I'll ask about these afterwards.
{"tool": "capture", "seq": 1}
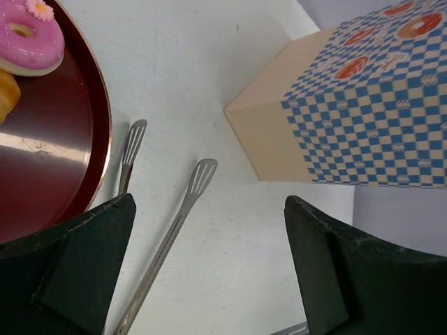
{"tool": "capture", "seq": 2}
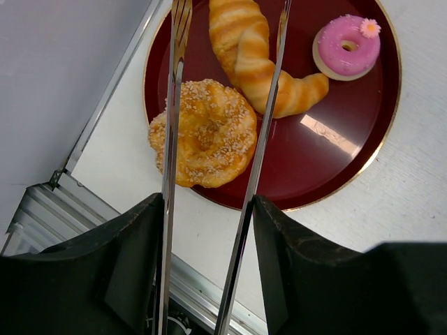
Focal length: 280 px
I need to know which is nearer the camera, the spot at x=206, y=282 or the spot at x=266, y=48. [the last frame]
The spot at x=266, y=48.

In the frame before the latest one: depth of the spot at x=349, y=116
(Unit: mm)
About 320 mm.

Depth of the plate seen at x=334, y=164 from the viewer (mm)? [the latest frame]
About 335 mm.

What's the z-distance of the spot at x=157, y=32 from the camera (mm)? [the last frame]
About 339 mm.

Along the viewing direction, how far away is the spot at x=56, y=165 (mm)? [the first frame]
About 267 mm.

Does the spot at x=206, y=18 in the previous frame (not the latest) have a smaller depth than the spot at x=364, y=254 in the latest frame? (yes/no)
No.

